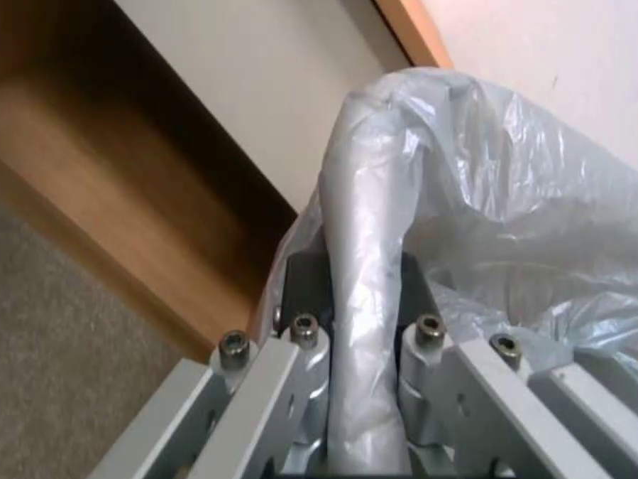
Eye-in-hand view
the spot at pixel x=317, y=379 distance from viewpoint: 4 in
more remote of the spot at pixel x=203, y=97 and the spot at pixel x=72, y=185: the spot at pixel x=72, y=185
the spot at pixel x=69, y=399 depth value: 14 in
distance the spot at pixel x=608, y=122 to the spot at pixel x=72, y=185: 31 in
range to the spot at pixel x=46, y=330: 15 in
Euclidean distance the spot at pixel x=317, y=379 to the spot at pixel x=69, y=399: 16 in
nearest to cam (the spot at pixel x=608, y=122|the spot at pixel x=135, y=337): the spot at pixel x=135, y=337
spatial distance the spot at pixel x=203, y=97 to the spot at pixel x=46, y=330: 11 in
